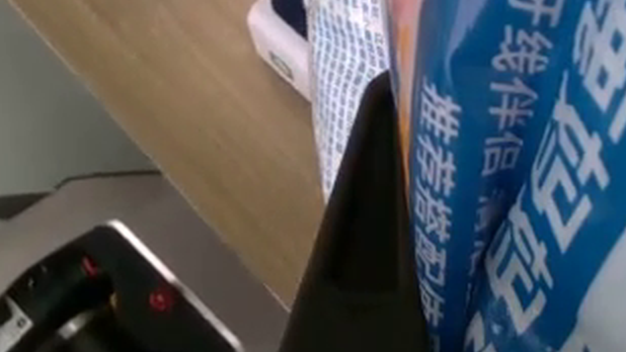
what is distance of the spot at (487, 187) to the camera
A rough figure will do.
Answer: 66 millimeters
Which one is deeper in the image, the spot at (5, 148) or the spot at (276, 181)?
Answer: the spot at (5, 148)
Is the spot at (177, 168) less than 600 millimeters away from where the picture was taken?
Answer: yes
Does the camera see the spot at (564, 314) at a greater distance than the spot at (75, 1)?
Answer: no
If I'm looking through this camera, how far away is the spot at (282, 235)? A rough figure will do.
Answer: 378 millimeters
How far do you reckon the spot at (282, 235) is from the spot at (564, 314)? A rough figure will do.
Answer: 321 millimeters
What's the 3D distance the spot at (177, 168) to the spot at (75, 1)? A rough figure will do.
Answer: 125 millimeters
